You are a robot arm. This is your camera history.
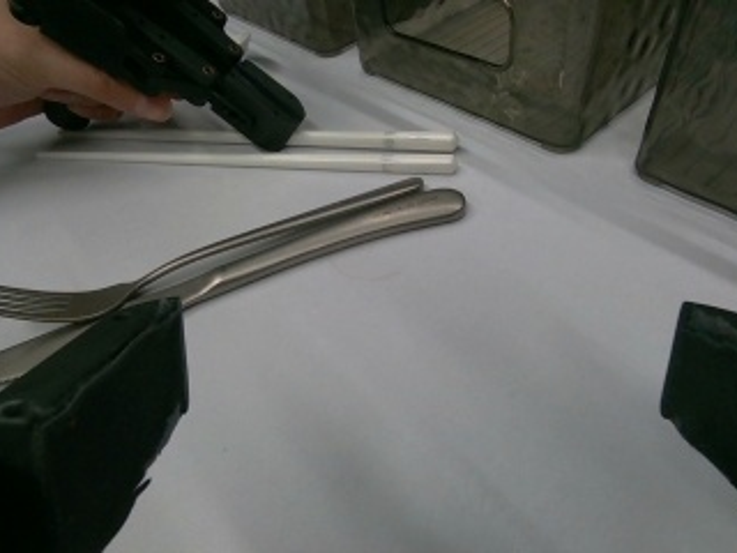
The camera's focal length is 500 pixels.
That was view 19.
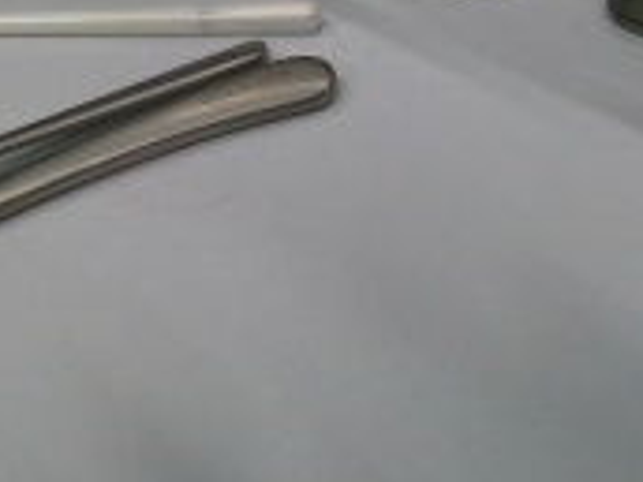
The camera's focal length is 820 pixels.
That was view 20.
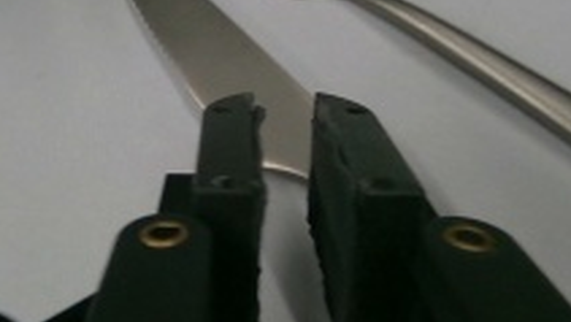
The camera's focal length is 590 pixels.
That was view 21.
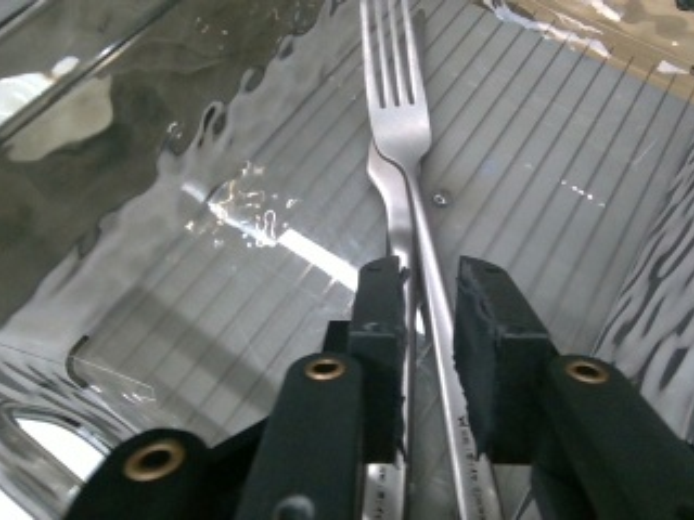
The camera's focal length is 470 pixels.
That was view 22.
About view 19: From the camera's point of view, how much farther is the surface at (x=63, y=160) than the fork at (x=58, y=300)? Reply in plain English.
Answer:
Around 90 mm deeper.
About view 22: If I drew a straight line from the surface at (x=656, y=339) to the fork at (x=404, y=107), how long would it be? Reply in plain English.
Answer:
Approximately 126 mm.
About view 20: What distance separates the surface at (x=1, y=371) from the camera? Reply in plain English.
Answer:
About 169 mm.
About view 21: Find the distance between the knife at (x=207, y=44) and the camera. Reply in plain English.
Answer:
148 mm from the camera.
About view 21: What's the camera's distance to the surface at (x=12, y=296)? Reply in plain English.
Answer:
Estimated at 127 mm.
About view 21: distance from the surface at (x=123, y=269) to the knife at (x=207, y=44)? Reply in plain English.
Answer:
roughly 95 mm
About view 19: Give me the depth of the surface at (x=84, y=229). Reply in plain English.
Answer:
250 mm from the camera.
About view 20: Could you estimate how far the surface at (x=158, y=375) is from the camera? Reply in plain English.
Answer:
That's 166 mm.
